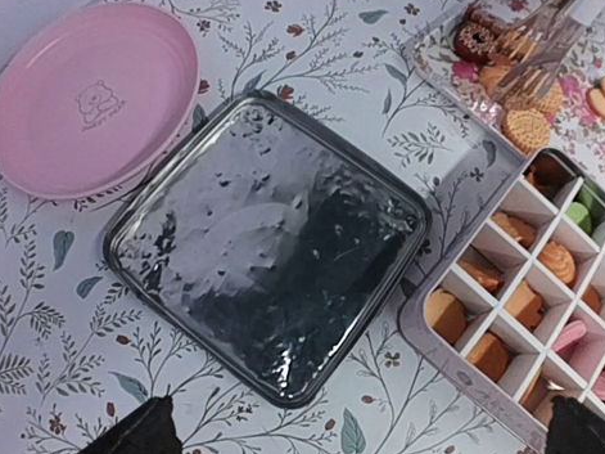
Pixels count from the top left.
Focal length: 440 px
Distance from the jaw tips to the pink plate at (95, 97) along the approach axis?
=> 266 mm
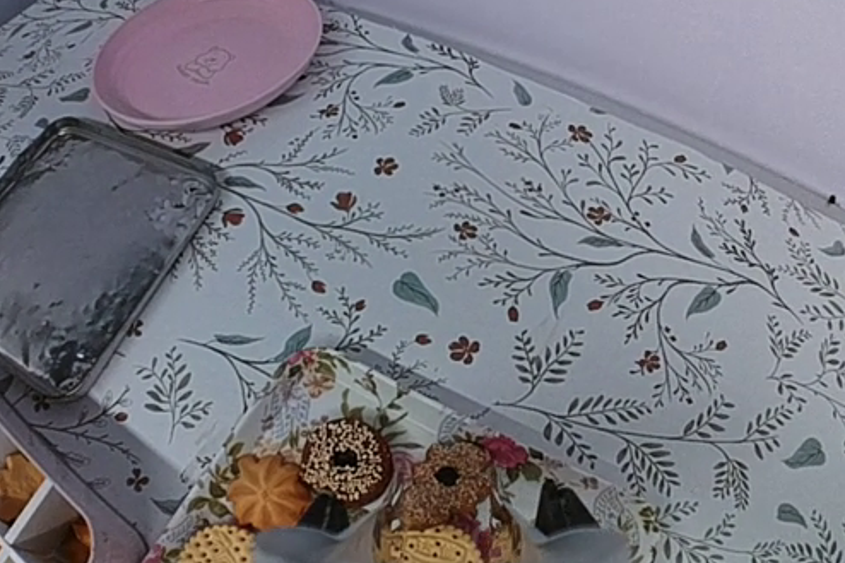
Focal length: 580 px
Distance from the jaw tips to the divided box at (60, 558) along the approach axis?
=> 60 mm
